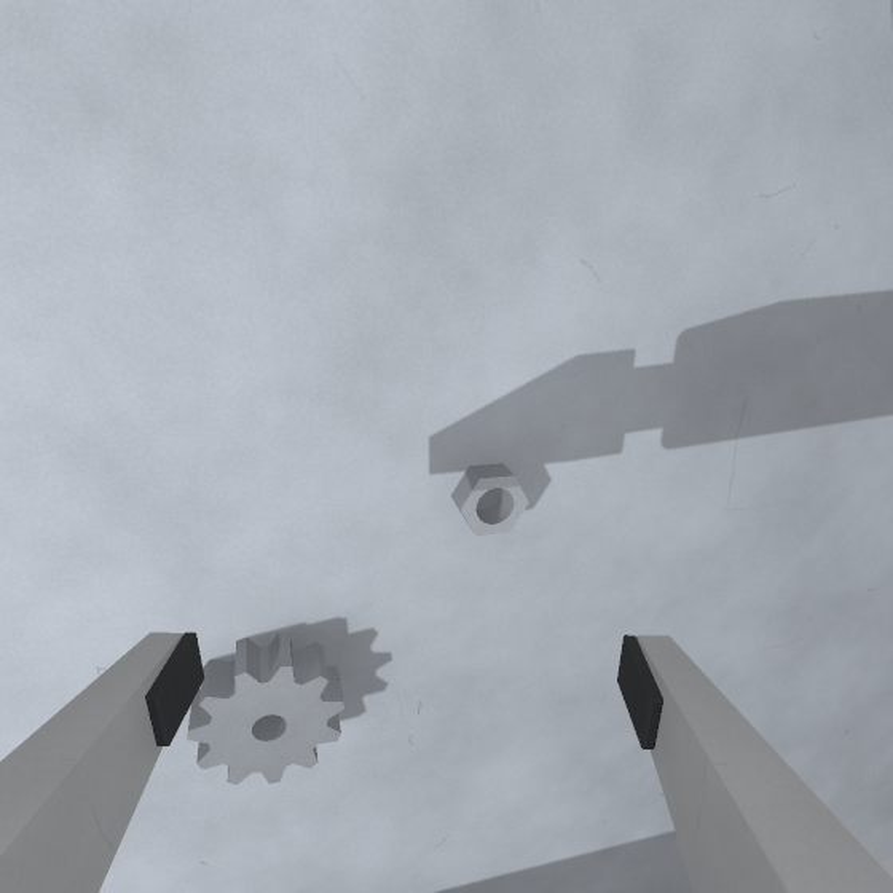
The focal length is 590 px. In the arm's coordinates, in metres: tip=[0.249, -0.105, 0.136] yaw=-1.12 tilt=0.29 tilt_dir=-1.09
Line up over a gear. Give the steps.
Gear: at (262, 696)
Where the gripper would land: (354, 495)
Offset right in the image ~ -0.032 m
Offset up in the image ~ -0.054 m
Image right, in the arm's axes = (cos(yaw), sin(yaw)) = (cos(-1.12), sin(-1.12)) = (0.436, -0.900)
Image up, in the arm's axes = (-sin(yaw), cos(yaw)) = (0.900, 0.436)
Move = offset right * image right + offset up * image up = -0.032 * (0.436, -0.900) + (-0.054) * (0.900, 0.436) = (-0.063, 0.005) m
Target = tip + move = (0.249, -0.105) + (-0.063, 0.005) = (0.186, -0.100) m
Distance to move = sqrt((-0.063)**2 + 0.005**2) = 0.063 m
Lined up before the move (within 0.02 m)? 0.063 >= 0.02, so no
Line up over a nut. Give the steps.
Nut: at (496, 512)
Where the gripper would land: (354, 495)
Offset right in the image ~ 0.044 m
Offset up in the image ~ -0.010 m
Image right, in the arm's axes = (cos(yaw), sin(yaw)) = (cos(-1.12), sin(-1.12)) = (0.436, -0.900)
Image up, in the arm's axes = (-sin(yaw), cos(yaw)) = (0.900, 0.436)
Move = offset right * image right + offset up * image up = 0.044 * (0.436, -0.900) + (-0.010) * (0.900, 0.436) = (0.010, -0.044) m
Target = tip + move = (0.249, -0.105) + (0.010, -0.044) = (0.259, -0.149) m
Distance to move = sqrt(0.010**2 + (-0.044)**2) = 0.045 m
Lined up before the move (within 0.02 m)? 0.045 >= 0.02, so no
